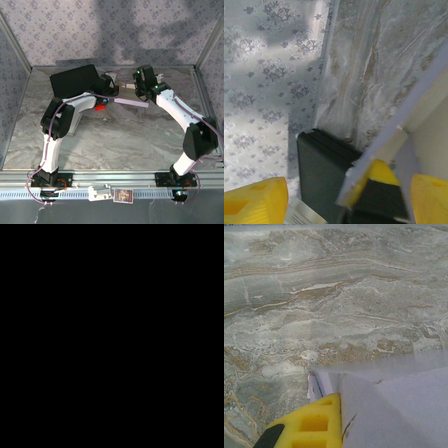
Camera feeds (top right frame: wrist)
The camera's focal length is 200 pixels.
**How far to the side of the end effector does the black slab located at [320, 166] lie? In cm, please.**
Left by 5.3cm

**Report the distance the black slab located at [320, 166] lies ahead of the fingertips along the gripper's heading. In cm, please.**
25.1cm

